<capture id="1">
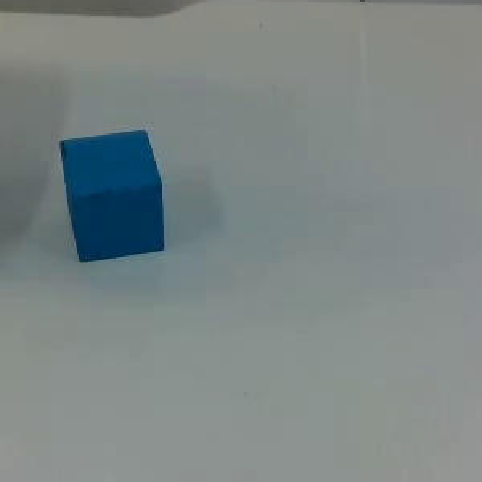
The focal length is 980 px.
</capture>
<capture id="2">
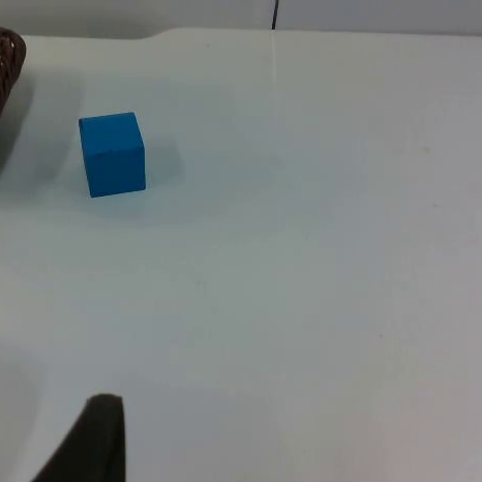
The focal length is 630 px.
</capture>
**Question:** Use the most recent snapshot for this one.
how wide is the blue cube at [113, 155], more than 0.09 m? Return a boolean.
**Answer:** false

